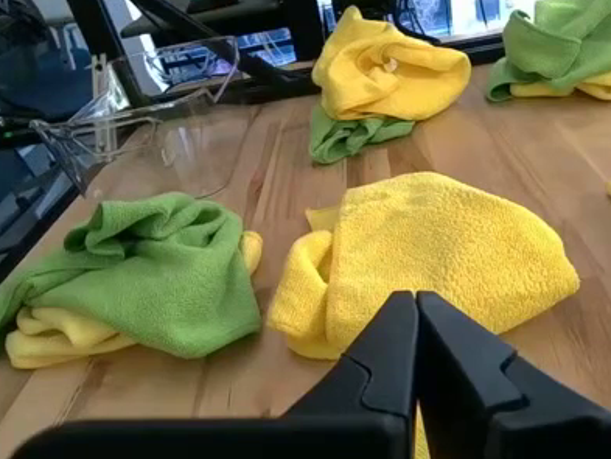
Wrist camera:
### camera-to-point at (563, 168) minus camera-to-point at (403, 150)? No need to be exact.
about -4 inches

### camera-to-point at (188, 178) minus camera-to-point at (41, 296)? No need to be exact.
about 8 inches

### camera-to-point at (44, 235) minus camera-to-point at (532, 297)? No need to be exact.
about 11 inches

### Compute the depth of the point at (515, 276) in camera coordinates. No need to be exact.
about 11 inches

